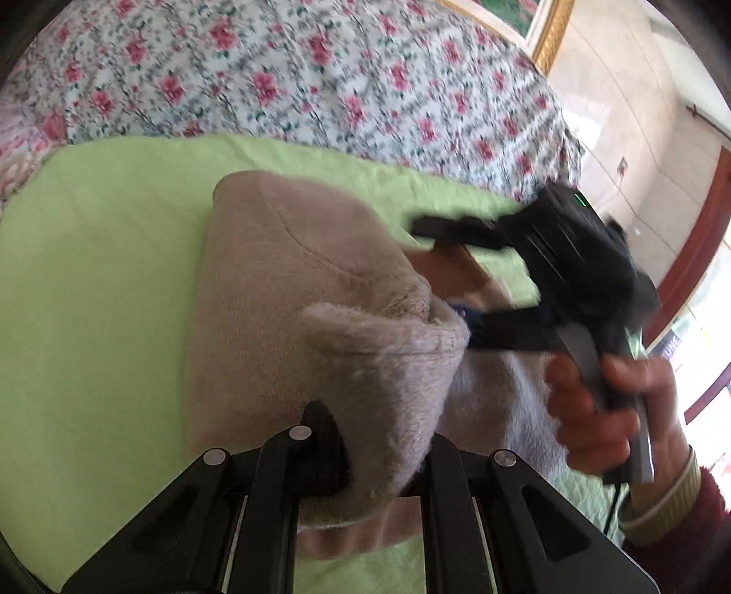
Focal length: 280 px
How long would a straight line from the floral quilt at column 320, row 69 to the spot at pixel column 240, row 179 be? Answer: ~24.7 centimetres
Need the camera-distance difference: the floral quilt at column 320, row 69 minus the spot at pixel column 490, row 322. Answer: ~10.9 centimetres
Estimate the distance between the camera and the spot at pixel column 231, row 184. Answer: ~21.1 centimetres
Depth estimate for the spot at pixel column 240, row 179, please. Answer: ~21.4 centimetres
Determine the distance from the spot at pixel column 490, row 322 to the spot at pixel column 377, row 358. Answer: ~14.3 centimetres
What's the front-to-back distance from the spot at pixel column 377, row 358 to the spot at pixel column 166, row 118, relative to the camera? Answer: ~20.1 centimetres
